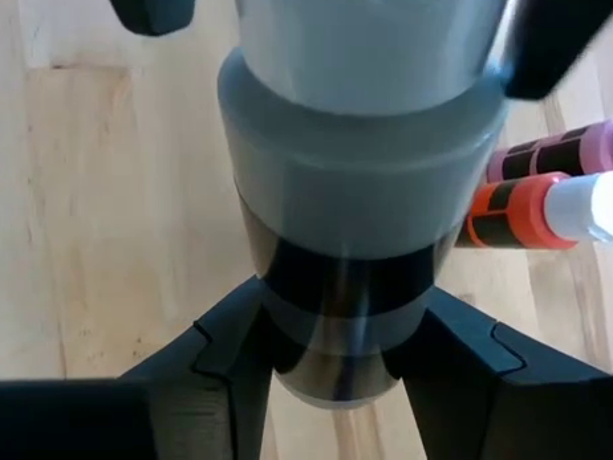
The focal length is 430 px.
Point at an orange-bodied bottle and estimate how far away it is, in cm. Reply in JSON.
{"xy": [548, 210], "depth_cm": 17.5}
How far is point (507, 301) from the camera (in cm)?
26.3
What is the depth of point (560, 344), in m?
0.273
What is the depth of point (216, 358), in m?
0.064
